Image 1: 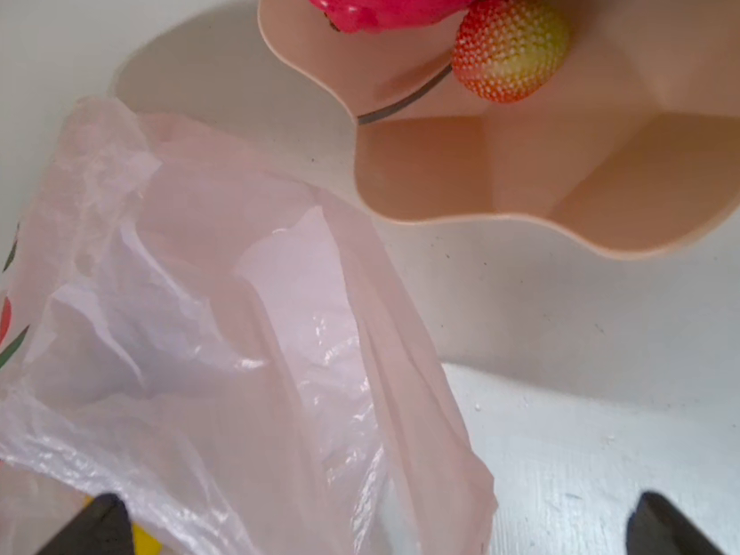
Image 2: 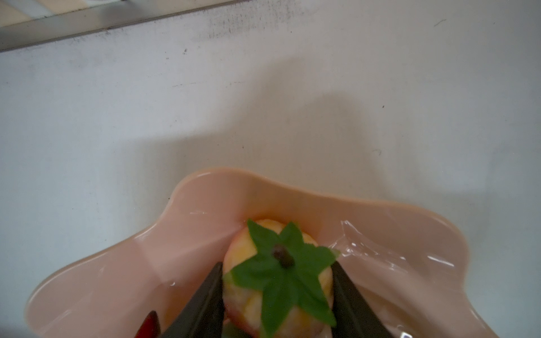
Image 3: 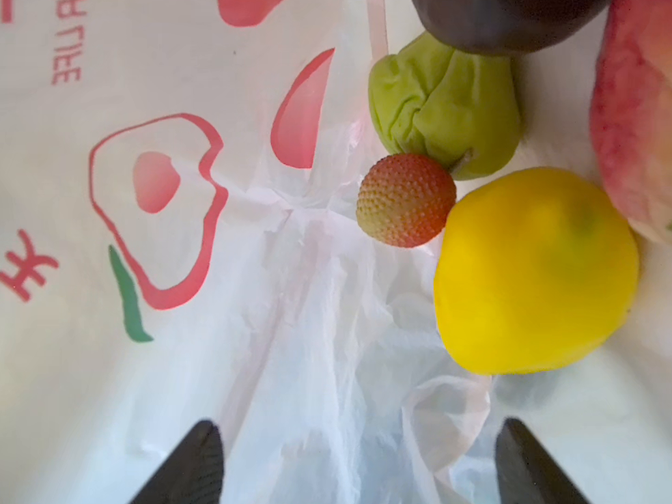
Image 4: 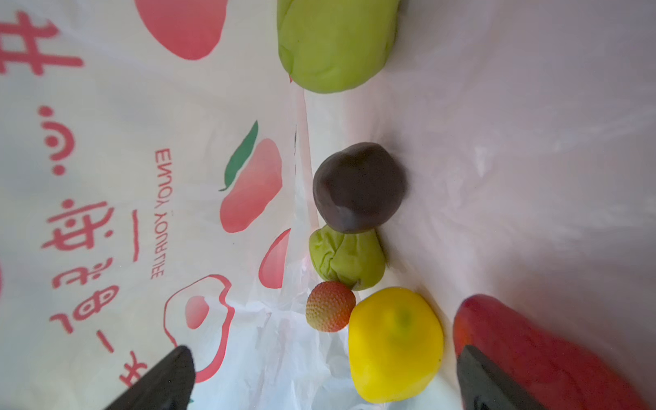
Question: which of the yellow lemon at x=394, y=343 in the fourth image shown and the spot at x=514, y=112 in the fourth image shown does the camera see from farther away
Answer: the yellow lemon at x=394, y=343 in the fourth image shown

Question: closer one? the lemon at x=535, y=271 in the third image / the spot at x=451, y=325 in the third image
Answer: the lemon at x=535, y=271 in the third image

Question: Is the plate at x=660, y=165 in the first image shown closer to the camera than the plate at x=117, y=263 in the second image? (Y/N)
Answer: N

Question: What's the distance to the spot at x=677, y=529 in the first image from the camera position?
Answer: 8.8 cm

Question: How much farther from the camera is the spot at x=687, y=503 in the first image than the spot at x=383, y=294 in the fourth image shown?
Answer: 3.2 cm

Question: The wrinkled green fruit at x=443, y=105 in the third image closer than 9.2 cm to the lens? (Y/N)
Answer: N

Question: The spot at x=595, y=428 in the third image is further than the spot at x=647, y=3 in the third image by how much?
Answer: 10.1 cm

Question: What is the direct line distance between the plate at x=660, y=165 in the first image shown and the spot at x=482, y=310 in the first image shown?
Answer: 11.4 cm

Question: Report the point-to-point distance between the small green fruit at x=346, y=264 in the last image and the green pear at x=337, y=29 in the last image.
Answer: 15.4 cm

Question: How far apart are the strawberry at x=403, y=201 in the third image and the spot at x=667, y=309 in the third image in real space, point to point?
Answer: 9.0 cm

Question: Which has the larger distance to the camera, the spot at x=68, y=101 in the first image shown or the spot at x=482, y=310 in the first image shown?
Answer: the spot at x=68, y=101 in the first image shown

